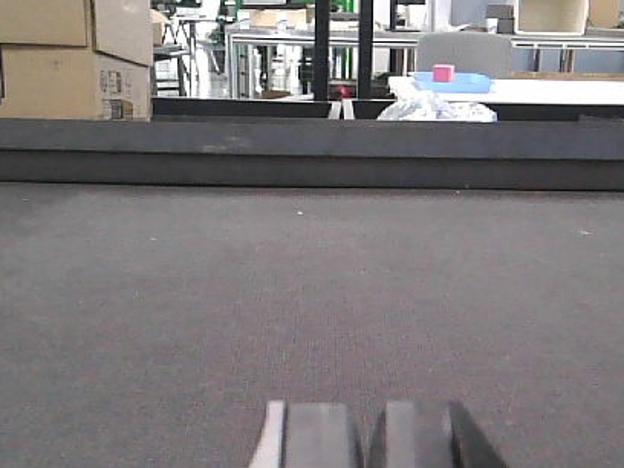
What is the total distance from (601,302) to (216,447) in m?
0.347

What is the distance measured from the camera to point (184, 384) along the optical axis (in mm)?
487

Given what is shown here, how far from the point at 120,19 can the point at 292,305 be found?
599 mm

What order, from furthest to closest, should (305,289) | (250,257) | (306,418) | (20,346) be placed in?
(250,257), (305,289), (20,346), (306,418)

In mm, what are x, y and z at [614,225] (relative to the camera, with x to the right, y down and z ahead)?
(324, -9, 802)

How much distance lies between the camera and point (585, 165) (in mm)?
960

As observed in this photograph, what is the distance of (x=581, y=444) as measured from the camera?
16.24 inches

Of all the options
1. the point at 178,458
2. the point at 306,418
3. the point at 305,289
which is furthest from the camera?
the point at 305,289

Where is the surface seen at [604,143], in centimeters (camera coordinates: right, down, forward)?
(36.7, -11.4, 94.1)

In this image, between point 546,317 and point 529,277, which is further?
point 529,277

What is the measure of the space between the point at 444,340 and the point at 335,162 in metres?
0.461

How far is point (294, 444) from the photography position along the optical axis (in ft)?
0.328

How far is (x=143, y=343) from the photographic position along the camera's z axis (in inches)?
21.45

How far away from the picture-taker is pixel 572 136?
939 millimetres

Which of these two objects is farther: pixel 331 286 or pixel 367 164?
pixel 367 164

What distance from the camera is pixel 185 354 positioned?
0.526 metres

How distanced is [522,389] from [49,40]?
72.2 centimetres

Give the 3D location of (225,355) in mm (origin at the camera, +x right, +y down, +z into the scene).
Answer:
(-59, 83, 523)

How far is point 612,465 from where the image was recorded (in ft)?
1.289

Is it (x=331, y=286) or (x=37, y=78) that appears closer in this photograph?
(x=331, y=286)

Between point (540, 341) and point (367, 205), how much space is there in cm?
37.1

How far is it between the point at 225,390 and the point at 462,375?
0.501 feet

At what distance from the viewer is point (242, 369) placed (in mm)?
506
